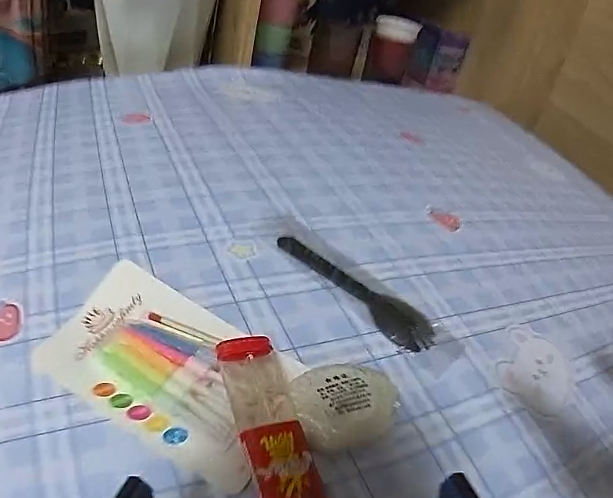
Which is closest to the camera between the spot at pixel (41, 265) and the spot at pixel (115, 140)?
the spot at pixel (41, 265)

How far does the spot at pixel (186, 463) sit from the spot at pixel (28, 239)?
~16.7 cm

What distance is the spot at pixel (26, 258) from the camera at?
~22.4 cm

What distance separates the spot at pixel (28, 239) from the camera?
~23.8 cm

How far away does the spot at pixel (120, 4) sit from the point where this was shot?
~46.1 cm

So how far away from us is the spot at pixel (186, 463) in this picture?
~15.4 cm

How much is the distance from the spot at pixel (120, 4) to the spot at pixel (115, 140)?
~23.3 cm

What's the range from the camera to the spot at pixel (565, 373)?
~23.7 cm

